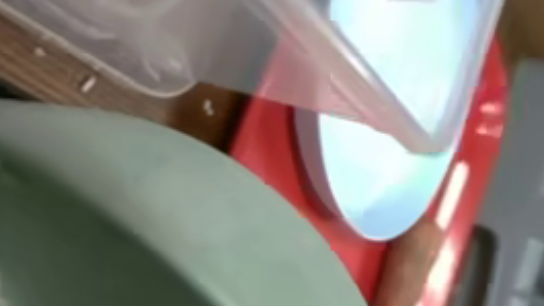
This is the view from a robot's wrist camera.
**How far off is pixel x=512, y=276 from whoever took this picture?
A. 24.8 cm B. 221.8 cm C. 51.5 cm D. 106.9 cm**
C.

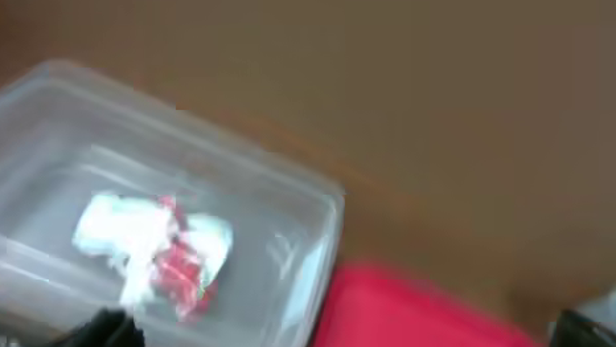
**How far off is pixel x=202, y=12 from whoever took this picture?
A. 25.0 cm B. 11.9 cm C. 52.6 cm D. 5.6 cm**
C.

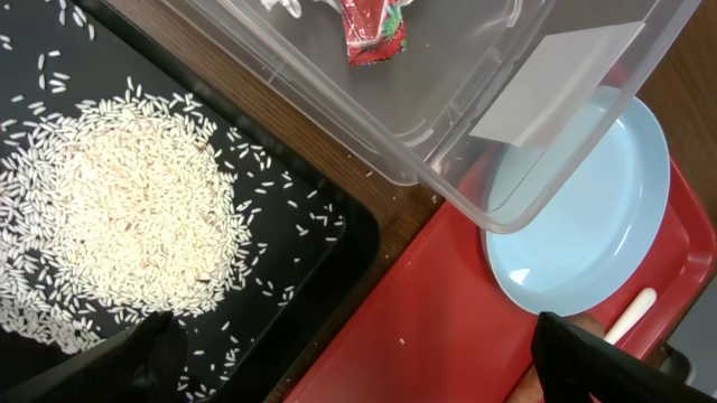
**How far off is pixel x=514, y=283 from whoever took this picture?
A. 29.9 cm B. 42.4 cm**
A.

